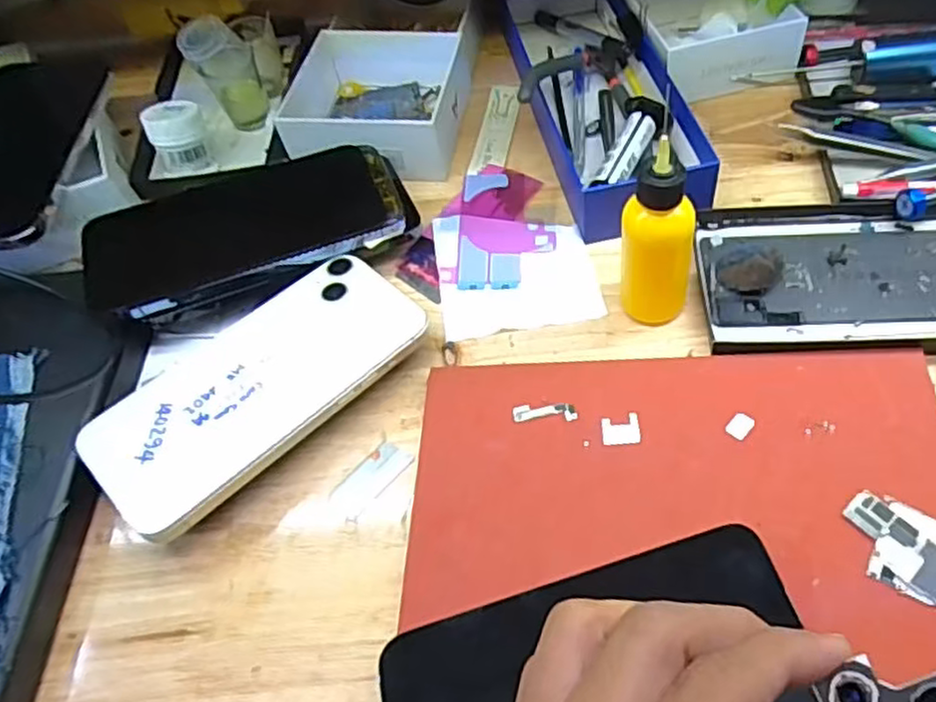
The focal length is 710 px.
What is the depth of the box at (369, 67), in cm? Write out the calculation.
Opposite edges: (279, 106), (466, 106)
Real size across the view ~ 12.7 cm
Apparent size = 466 - 279 = 187 px
Depth = focal length * real size / apparent size = 710 * 12.7 / 187 = 48.2 cm
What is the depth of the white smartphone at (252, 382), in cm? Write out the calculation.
Opposite edges: (109, 502), (387, 281)
Real size across the view ~ 17.3 cm
Apparent size = sqrt((387 - 109)**2 + (502 - 281)**2) = 355 px
Depth = focal length * real size / apparent size = 710 * 17.3 / 355 = 34.6 cm
